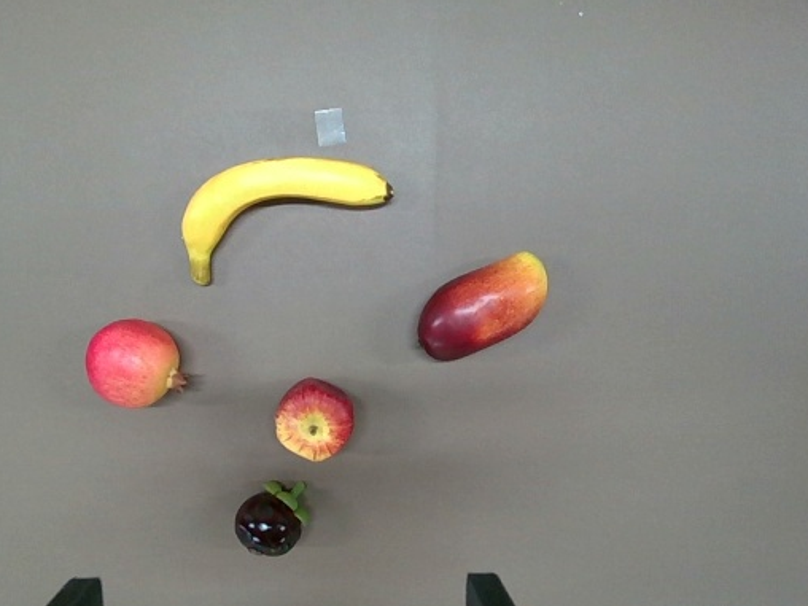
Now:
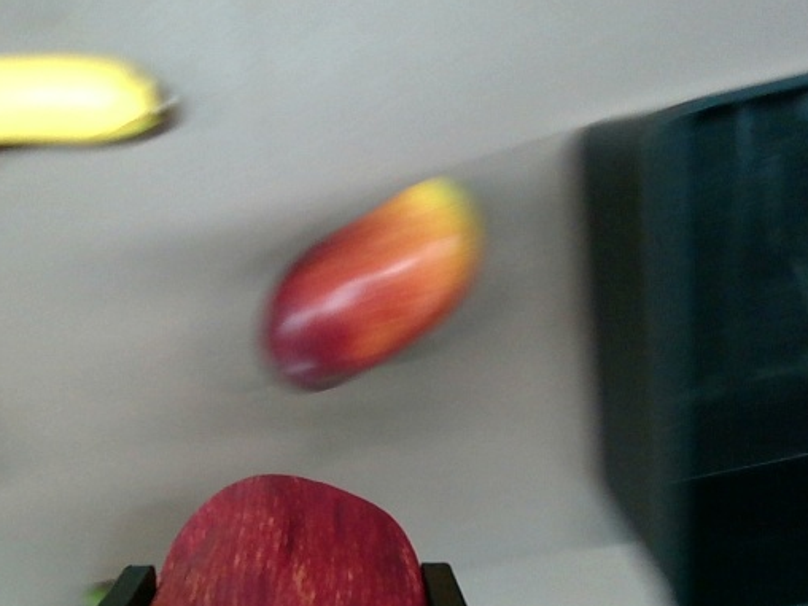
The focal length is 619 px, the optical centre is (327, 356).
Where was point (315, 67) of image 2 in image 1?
[470, 186]
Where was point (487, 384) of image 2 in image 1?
[541, 383]
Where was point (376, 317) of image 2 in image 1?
[489, 317]
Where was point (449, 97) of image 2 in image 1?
[539, 212]
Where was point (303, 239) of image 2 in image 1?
[446, 277]
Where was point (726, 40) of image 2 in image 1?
[694, 204]
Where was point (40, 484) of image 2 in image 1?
[254, 404]
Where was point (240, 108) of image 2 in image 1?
[426, 201]
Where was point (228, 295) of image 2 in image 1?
[397, 302]
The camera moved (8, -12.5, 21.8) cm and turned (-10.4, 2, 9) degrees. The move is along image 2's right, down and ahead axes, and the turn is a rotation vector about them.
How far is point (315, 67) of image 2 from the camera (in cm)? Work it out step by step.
In image 1: (470, 186)
Lens distortion: small
Corrected for the turn = (470, 186) rotated by (10.4, -2, -9) degrees = (418, 39)
Parallax in x = 418 - 315 = 103 px
Pixels from centre = 418 - 327 = 91 px
Depth = (focal length * move right - pixels from centre * move ahead) / parallax = (619 * 8 - 91 * 21.8) / 103 = (4952 - 1983.8) / 103 = 2968.2 / 103 = 28.8 cm
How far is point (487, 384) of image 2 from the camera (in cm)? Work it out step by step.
In image 1: (541, 383)
Lens distortion: small
Corrected for the turn = (541, 383) rotated by (10.4, -2, -9) degrees = (513, 238)
Parallax in y = 238 - 384 = -146 px
Pixels from centre = 238 - 356 = -118 px
Depth = (focal length * move down - pixels from centre * move ahead) / parallax = (619 * (-12.5) - (-118) * 21.8) / (-146) = (-7737.5 - (-2572.4)) / (-146) = -5165.1 / (-146) = 35.4 cm
